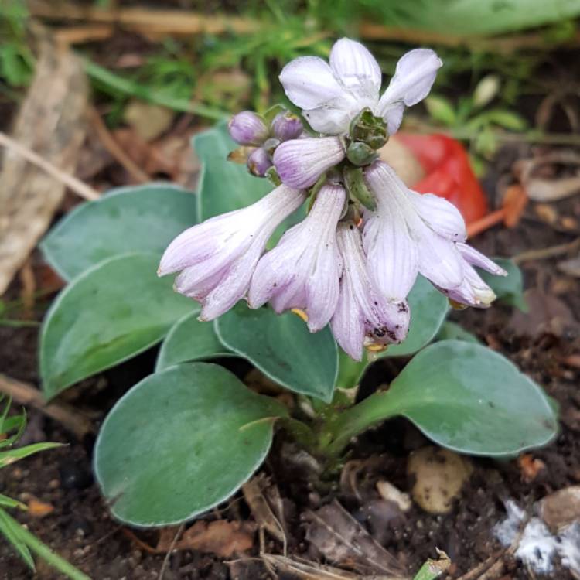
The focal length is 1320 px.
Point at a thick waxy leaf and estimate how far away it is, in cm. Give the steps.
Location: (181, 443)
Endpoints: (104, 493), (260, 395)
Span in the image = sqrt((260 - 104)^2 + (493 - 395)^2) = 184 px
Physical span: about 6.3 cm
Distance = focal length * physical span / span in the image = 1320 * 6.3 / 184 = 45.2 cm
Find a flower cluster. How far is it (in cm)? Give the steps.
Location: (342, 210)
Endpoints: (310, 329), (377, 64)
Span in the image = sqrt((377 - 310)^2 + (329 - 64)^2) = 273 px
Physical span: about 8.0 cm
Distance = focal length * physical span / span in the image = 1320 * 8.0 / 273 = 38.7 cm
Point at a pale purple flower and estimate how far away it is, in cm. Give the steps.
Location: (356, 86)
Endpoints: (286, 92), (435, 76)
Span in the image = sqrt((435 - 286)^2 + (92 - 76)^2) = 150 px
Physical span: about 4.3 cm
Distance = focal length * physical span / span in the image = 1320 * 4.3 / 150 = 37.8 cm
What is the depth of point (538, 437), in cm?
45.4
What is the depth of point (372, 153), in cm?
38.0
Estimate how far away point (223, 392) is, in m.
0.46
